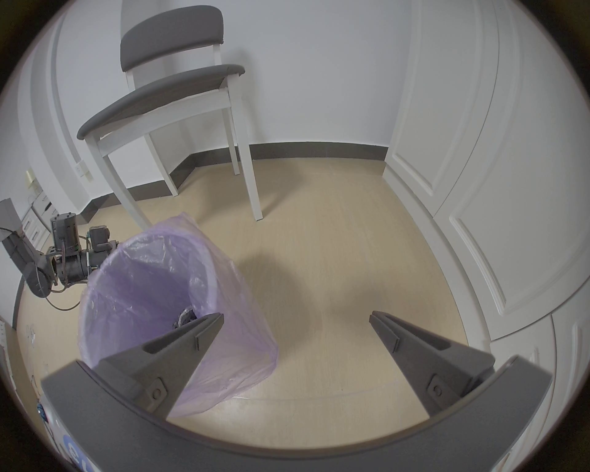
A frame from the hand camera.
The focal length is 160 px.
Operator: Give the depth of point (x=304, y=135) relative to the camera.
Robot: 75.8 cm
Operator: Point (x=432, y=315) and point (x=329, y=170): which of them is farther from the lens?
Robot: point (x=329, y=170)
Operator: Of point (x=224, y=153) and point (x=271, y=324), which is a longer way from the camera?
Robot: point (x=224, y=153)
